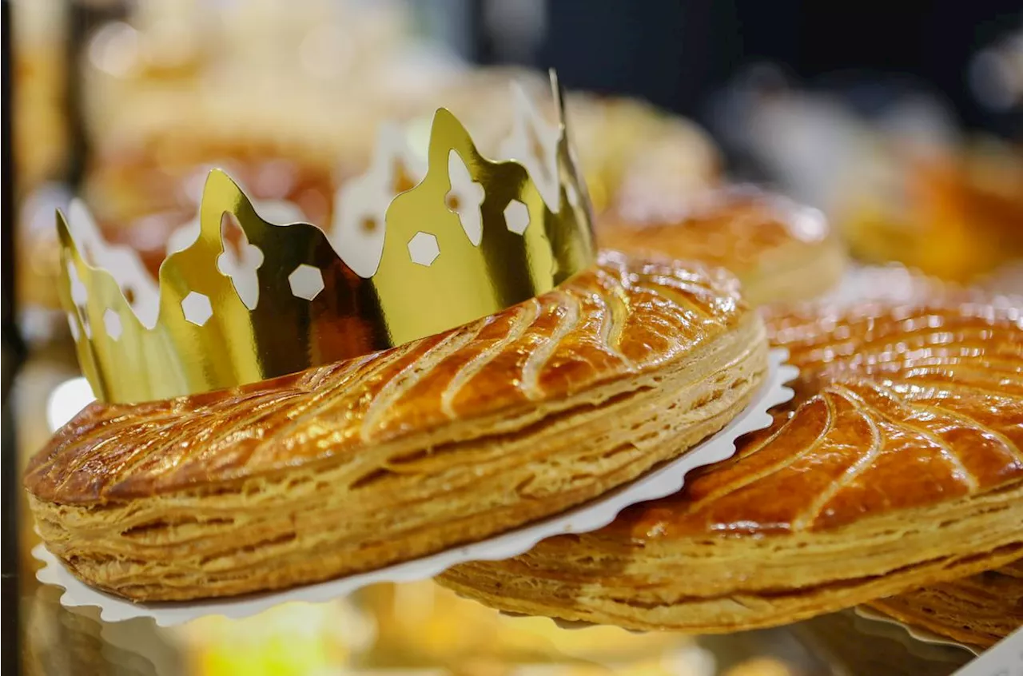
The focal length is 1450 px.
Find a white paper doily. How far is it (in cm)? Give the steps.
Pixel: (456, 554)
Edge pixels: (68, 606), (789, 395)
Span in the image = sqrt((789 - 68)^2 + (606 - 395)^2) = 751 px
True span: about 24.2 cm
Depth = focal length * true span / span in the image = 1450 * 24.2 / 751 = 46.7 cm
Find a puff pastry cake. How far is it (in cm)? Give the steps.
Pixel: (403, 442)
Edge pixels: (45, 539), (761, 339)
Span in the image = sqrt((761 - 45)^2 + (539 - 339)^2) = 743 px
True span: about 23.5 cm
Depth = focal length * true span / span in the image = 1450 * 23.5 / 743 = 45.9 cm
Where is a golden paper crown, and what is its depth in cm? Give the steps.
Pixel: (332, 270)
Edge pixels: (77, 339), (585, 192)
Span in the image = sqrt((585 - 77)^2 + (339 - 192)^2) = 529 px
True span: about 18.0 cm
Depth = focal length * true span / span in the image = 1450 * 18.0 / 529 = 49.3 cm
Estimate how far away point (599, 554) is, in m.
0.48
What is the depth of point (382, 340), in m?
0.49
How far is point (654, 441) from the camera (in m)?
0.48
